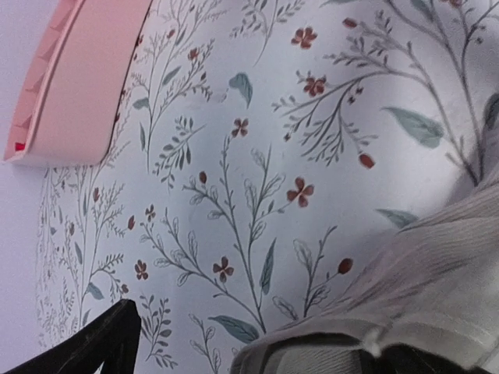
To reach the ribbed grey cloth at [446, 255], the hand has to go right.
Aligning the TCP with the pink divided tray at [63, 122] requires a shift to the left.
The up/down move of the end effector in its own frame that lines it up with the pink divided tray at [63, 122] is 2.1in up.
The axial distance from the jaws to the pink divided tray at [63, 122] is 5.0in.
